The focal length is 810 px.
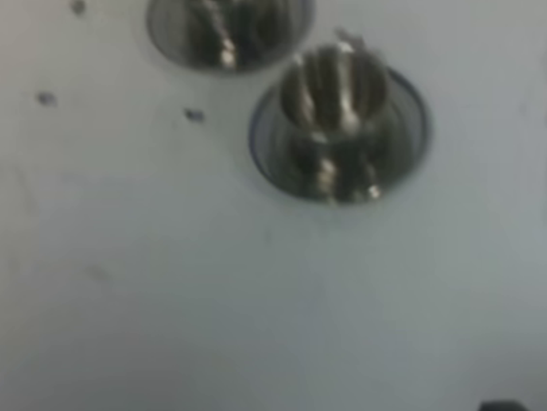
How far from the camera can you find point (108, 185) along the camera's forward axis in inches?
17.43

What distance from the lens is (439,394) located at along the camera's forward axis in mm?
365

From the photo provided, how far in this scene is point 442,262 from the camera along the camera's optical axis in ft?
1.306

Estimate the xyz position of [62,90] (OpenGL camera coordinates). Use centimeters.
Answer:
(-12.2, 6.6, -47.9)

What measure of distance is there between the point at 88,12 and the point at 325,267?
228 mm

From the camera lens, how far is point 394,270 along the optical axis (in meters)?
0.398

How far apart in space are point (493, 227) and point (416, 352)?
0.254 ft

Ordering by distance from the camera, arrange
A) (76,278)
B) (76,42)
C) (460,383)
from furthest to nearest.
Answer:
(76,42), (76,278), (460,383)

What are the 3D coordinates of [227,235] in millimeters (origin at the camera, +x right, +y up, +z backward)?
(-24, -15, -419)

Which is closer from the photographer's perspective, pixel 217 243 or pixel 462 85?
pixel 217 243

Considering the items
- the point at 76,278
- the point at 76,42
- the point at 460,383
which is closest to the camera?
the point at 460,383

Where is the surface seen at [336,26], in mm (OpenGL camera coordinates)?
(37, 105, -480)

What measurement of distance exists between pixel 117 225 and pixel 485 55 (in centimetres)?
22.3

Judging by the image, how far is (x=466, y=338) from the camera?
377 mm

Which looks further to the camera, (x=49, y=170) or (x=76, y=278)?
(x=49, y=170)

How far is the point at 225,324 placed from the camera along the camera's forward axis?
394 mm

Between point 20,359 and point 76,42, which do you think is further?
point 76,42

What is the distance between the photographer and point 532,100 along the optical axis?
439 mm

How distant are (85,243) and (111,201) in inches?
1.06

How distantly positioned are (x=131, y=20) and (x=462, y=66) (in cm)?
19.9

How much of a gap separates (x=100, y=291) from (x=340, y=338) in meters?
0.124

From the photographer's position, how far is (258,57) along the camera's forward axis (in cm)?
46.9

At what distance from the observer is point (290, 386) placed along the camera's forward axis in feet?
1.230
